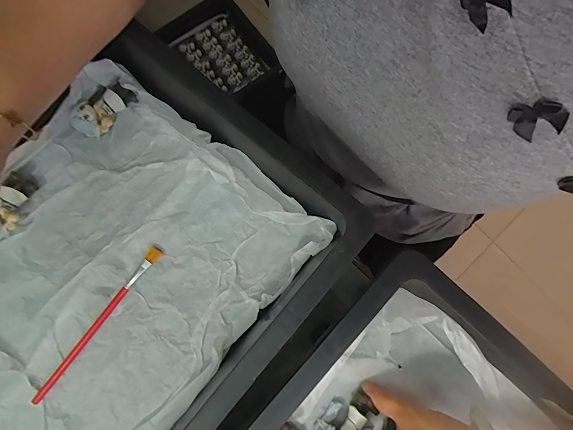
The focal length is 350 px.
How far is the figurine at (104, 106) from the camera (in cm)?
33.3
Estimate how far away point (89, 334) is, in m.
0.315
